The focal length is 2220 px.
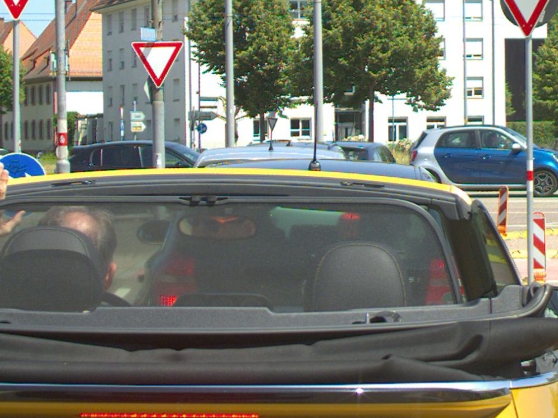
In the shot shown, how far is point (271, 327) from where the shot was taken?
15.3 ft

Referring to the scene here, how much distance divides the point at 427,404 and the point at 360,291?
0.99m

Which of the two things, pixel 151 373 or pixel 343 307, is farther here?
pixel 343 307

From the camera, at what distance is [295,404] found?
364cm

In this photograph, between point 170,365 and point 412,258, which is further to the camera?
point 412,258

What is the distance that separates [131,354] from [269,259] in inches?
36.4

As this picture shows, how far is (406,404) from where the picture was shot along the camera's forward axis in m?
3.62

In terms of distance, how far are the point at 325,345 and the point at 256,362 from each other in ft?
0.49

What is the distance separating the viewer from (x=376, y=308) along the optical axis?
15.3ft

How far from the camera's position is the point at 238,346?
12.7ft

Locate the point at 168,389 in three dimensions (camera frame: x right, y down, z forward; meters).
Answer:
(-0.18, 0.30, 3.68)

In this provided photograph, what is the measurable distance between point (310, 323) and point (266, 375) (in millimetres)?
975

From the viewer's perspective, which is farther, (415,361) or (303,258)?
(303,258)

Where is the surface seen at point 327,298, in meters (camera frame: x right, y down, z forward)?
(0.10, 0.19, 4.62)

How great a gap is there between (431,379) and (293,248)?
3.22ft

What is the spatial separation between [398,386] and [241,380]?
27 cm

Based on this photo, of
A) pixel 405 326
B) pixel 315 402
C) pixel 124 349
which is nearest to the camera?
pixel 315 402

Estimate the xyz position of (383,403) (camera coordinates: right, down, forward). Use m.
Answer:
(0.17, 0.32, 3.64)

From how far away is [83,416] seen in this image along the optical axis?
356 cm

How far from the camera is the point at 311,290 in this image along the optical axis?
4.66 meters

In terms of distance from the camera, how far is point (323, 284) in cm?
463

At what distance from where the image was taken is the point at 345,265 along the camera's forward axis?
4.63 m

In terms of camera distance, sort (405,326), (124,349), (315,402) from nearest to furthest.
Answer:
1. (315,402)
2. (124,349)
3. (405,326)
